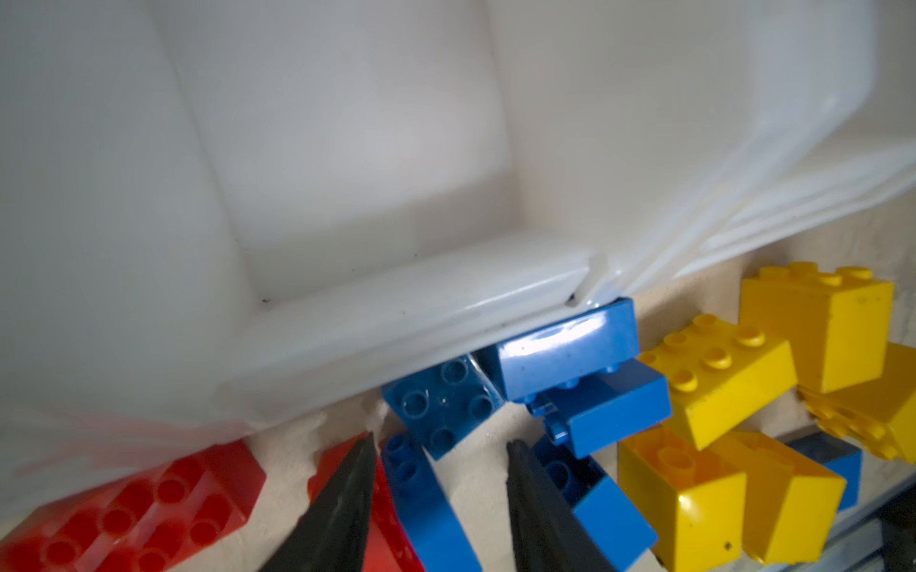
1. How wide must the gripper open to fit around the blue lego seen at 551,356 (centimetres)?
2.1 cm
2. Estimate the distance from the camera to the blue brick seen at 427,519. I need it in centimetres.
9.5 cm
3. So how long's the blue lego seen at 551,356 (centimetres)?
5.0 cm
